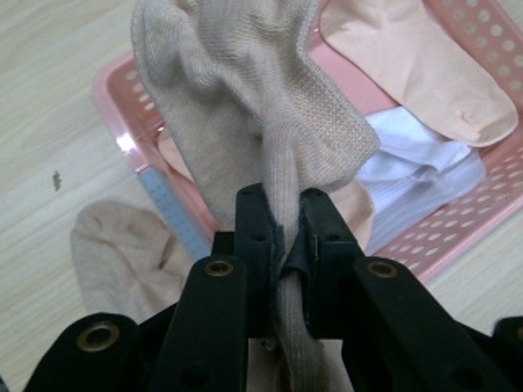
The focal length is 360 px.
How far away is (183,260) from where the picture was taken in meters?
0.278

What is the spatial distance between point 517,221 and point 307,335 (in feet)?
1.006

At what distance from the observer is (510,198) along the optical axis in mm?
223

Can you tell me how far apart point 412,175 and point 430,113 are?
0.211 feet

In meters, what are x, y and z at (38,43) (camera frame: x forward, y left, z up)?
(0.290, 0.188, 0.129)

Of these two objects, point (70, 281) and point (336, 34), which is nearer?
point (70, 281)

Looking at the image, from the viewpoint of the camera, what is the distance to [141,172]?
20.0 cm

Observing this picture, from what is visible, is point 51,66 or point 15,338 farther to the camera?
point 51,66

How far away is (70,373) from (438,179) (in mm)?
290

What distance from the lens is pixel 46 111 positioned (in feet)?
0.928

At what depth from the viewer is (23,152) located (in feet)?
0.909

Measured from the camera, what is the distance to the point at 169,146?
27.6 centimetres

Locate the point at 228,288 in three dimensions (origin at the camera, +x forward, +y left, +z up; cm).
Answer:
(6.5, 0.6, -1.7)

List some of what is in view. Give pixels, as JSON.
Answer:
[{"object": "beige sock", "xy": [254, 107]}]

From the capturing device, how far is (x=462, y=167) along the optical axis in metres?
0.290

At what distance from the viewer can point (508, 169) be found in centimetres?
26.9

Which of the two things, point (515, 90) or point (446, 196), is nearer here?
point (446, 196)

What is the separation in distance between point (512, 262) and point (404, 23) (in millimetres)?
224
